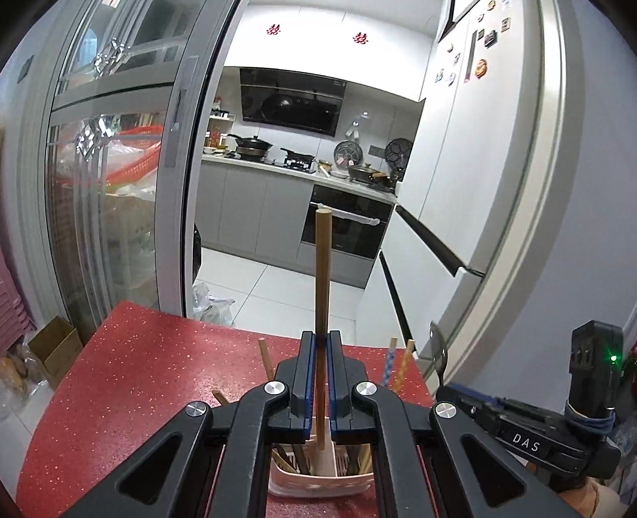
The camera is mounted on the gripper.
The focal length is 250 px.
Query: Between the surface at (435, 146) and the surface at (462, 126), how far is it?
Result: roughly 23.6 cm
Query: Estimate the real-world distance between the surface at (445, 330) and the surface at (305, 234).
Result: roughly 146.2 cm
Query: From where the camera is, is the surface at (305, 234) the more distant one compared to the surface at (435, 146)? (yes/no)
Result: yes
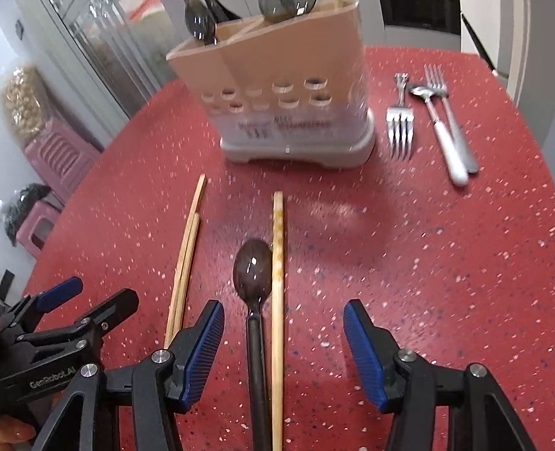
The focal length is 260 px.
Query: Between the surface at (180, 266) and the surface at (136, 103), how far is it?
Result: roughly 107.8 cm
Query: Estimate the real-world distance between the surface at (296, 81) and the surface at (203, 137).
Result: roughly 20.2 cm
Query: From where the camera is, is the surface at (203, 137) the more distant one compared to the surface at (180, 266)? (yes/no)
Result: yes
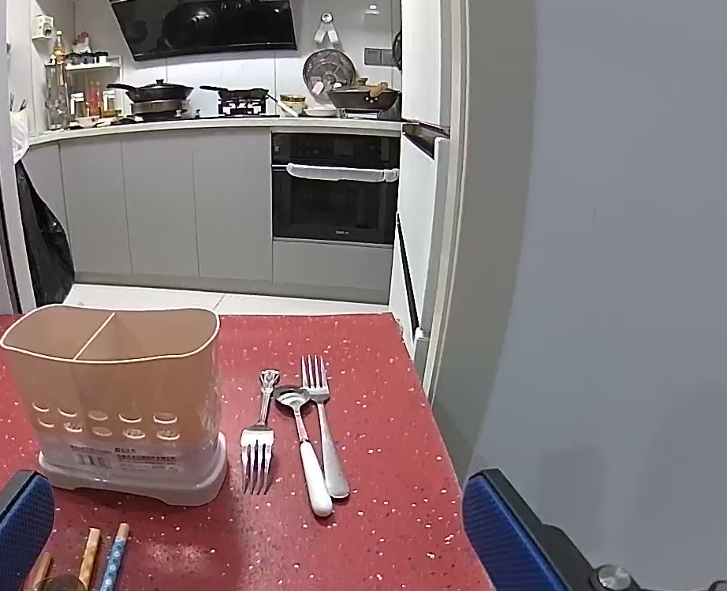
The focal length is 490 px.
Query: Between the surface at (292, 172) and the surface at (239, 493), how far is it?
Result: roughly 169.2 cm
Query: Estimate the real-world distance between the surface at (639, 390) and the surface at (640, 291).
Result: roughly 12.9 cm
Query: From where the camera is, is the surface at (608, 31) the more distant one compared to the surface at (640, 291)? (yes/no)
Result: no
